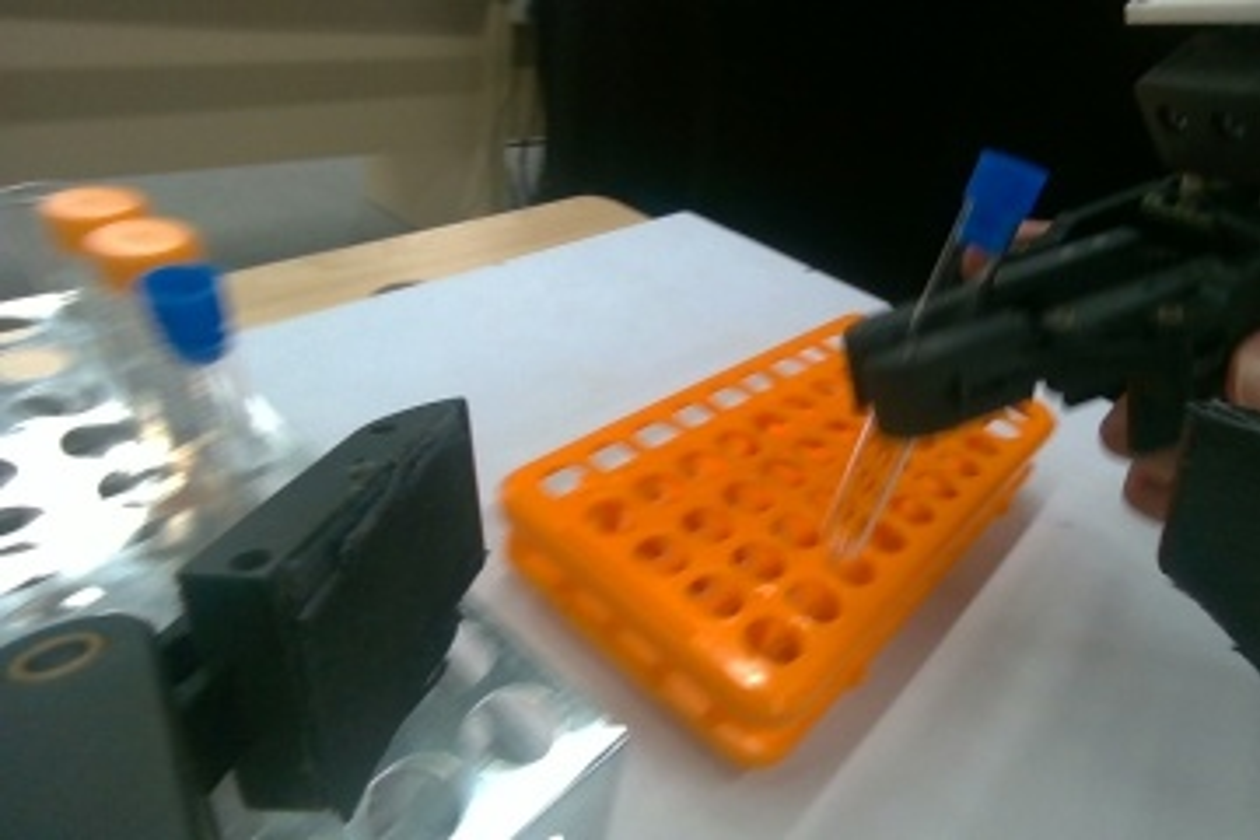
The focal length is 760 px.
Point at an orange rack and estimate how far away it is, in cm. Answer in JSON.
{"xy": [666, 512], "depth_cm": 25.7}
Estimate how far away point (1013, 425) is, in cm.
35.7
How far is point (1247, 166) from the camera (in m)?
0.189
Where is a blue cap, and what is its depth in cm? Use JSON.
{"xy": [183, 288], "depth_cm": 16.7}
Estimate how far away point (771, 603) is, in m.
0.233
